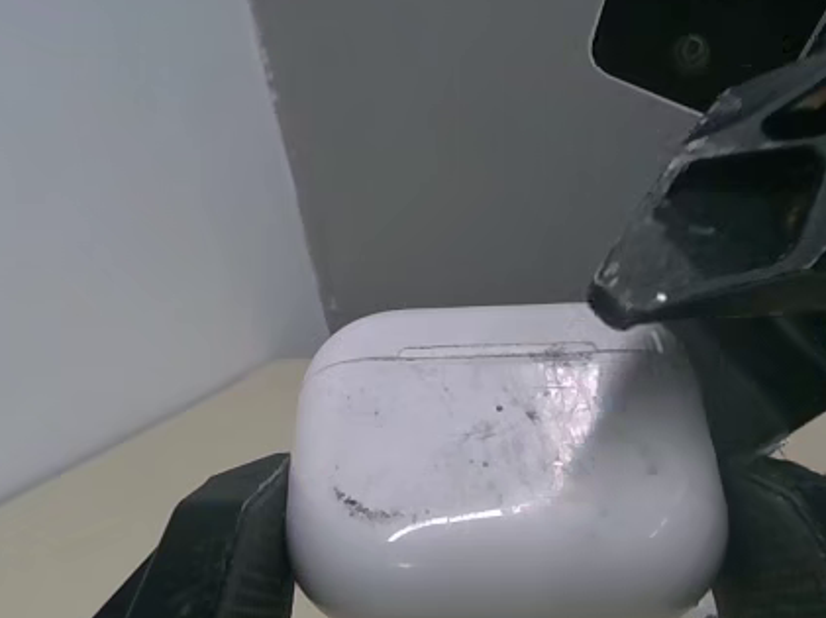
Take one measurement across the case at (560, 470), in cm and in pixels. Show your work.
Physical size ≈ 4.8 cm
Edge pixels: (289, 470), (717, 470)
Apparent size = 717 - 289 = 428 px
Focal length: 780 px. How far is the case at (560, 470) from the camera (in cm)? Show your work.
Distance from the camera = focal length · physical size / apparent size = 780 · 4.8 / 428 = 8.7 cm
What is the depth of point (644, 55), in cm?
14.7
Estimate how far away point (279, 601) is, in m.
0.086
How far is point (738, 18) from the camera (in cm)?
13.6
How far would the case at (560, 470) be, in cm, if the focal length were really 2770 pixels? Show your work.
Distance from the camera = focal length · physical size / apparent size = 2770 · 4.8 / 428 = 31.1 cm
